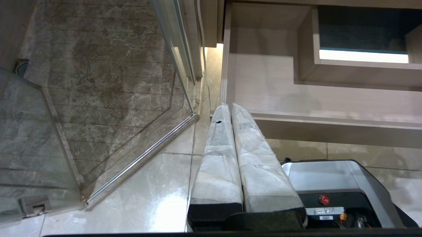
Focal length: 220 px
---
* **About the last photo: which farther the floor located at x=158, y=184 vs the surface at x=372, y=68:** floor located at x=158, y=184
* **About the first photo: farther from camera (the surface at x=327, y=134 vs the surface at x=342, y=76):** surface at x=342, y=76
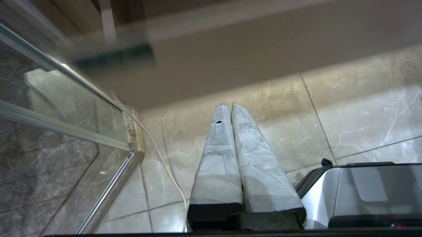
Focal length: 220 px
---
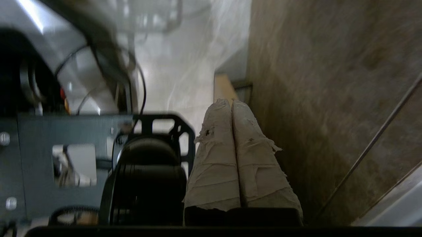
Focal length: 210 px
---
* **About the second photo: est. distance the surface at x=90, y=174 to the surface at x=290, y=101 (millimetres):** 592
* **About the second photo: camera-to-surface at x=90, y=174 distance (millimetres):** 567
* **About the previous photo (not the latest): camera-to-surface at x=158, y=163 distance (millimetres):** 592
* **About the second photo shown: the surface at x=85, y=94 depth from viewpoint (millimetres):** 428
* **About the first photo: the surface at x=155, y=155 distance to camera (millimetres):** 813
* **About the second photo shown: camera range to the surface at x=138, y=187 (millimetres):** 576
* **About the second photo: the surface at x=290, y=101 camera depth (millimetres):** 628
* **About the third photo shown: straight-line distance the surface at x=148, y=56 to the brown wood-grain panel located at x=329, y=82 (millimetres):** 525
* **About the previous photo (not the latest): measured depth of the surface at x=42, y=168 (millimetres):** 571
